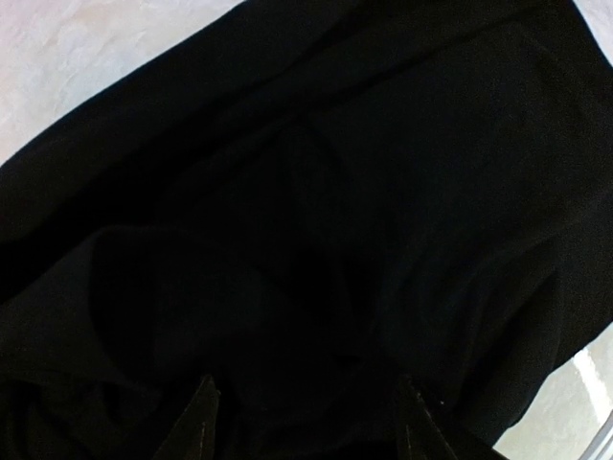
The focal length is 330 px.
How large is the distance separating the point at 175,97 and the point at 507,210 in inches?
7.20

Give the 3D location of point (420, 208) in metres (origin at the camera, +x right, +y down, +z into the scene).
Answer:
(0.058, -0.008, 0.155)

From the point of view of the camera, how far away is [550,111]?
169 millimetres

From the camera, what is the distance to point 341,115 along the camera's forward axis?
158mm

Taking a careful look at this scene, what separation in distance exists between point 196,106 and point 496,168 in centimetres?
16.2

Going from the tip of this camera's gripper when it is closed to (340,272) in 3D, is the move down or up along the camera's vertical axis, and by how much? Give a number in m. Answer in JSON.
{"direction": "up", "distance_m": 0.031}

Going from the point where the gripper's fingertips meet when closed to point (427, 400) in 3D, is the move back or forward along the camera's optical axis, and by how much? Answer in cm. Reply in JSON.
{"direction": "back", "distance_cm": 1.9}

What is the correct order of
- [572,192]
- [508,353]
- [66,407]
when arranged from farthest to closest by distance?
1. [572,192]
2. [508,353]
3. [66,407]

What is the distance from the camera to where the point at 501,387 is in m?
0.135

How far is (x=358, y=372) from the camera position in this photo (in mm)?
137

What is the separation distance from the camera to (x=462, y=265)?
0.152 m

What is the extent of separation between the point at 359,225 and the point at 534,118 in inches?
5.61

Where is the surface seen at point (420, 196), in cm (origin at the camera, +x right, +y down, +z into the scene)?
(5.8, -1.4, 15.6)

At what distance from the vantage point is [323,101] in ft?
0.518

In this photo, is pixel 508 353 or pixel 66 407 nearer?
pixel 66 407

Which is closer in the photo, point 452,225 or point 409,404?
point 409,404

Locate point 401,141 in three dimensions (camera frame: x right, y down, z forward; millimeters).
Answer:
(50, -43, 158)

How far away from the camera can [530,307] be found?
0.146 meters

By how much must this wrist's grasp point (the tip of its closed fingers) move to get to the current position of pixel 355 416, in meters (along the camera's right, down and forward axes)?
(0.023, 0.035, 0.037)

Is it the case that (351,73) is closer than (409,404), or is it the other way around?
(409,404)

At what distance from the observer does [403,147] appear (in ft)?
0.518

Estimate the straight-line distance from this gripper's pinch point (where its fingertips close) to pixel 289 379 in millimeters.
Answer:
37

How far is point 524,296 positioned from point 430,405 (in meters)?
0.118

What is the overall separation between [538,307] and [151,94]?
23.1 cm

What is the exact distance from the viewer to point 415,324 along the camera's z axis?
147mm

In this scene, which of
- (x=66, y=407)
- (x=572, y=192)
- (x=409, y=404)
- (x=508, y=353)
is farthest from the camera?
(x=572, y=192)

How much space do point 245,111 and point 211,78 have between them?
2.4 cm
